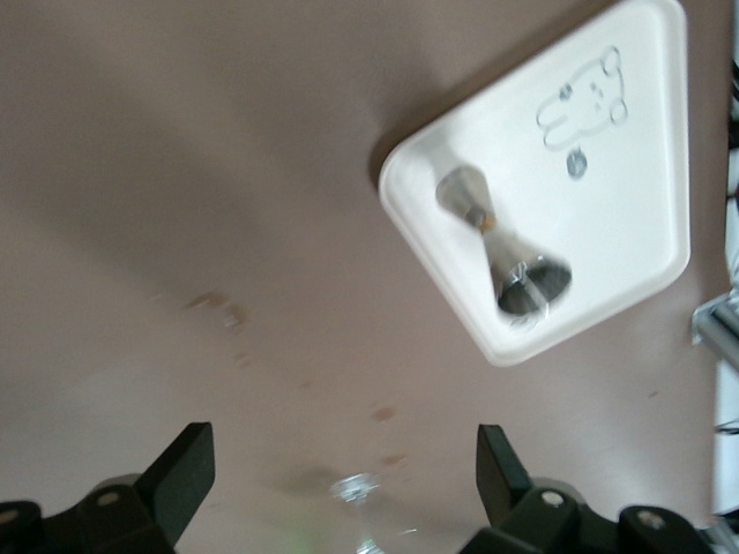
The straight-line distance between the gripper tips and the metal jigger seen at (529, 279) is 5.8 in.
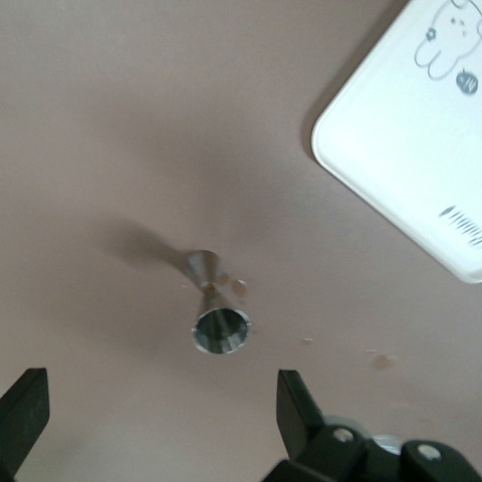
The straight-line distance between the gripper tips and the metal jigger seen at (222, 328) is 7.2 in.
